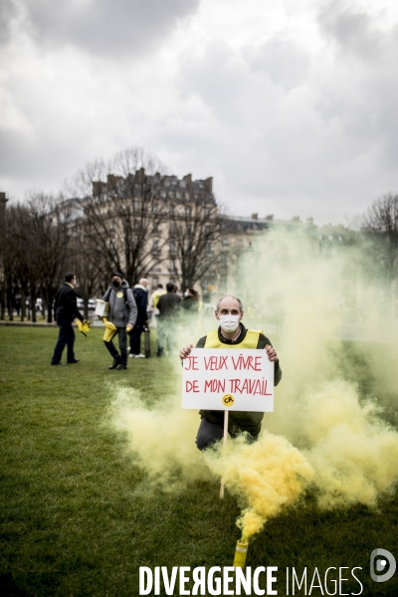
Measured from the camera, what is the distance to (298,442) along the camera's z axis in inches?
215

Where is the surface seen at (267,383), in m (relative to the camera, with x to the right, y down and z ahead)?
(0.64, 0.80, 4.25)

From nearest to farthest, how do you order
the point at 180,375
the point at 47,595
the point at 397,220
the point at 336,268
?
the point at 47,595 → the point at 180,375 → the point at 336,268 → the point at 397,220

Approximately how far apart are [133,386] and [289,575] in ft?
20.3

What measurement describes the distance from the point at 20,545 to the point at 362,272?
1472 cm

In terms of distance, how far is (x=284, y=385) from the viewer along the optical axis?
7.12m

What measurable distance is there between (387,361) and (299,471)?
9096 millimetres

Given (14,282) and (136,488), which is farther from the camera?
(14,282)

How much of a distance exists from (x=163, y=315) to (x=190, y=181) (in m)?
45.4

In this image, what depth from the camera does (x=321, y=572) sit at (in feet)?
10.1

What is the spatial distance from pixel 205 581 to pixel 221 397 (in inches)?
64.1

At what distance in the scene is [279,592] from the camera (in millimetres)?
2896

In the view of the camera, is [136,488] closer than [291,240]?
Yes

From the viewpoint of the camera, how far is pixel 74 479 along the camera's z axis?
4.41 meters

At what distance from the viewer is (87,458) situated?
4.95 meters

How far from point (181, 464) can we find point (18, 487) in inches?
62.6

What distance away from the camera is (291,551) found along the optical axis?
328 centimetres

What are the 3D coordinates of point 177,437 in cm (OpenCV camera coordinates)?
(-24, 156, 506)

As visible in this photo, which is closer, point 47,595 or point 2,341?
point 47,595

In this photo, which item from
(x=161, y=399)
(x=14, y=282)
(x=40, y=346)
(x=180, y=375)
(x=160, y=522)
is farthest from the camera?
(x=14, y=282)

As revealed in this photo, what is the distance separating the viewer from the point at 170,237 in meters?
36.4

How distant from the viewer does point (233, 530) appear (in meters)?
3.57

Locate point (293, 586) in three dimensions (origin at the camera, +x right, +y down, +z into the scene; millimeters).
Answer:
(616, 1888, 2947)
